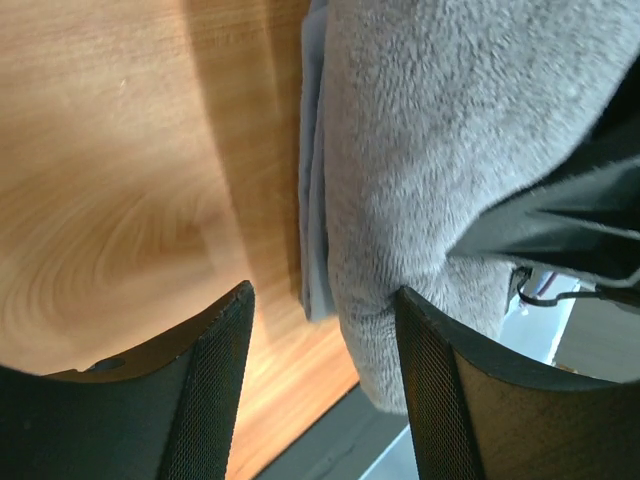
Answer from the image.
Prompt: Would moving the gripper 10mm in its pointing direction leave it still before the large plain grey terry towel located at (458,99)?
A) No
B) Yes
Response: B

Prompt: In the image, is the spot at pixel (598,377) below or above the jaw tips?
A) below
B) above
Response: A

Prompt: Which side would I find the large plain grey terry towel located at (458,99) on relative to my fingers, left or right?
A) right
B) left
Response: A

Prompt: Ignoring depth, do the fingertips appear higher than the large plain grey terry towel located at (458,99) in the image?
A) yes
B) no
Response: B

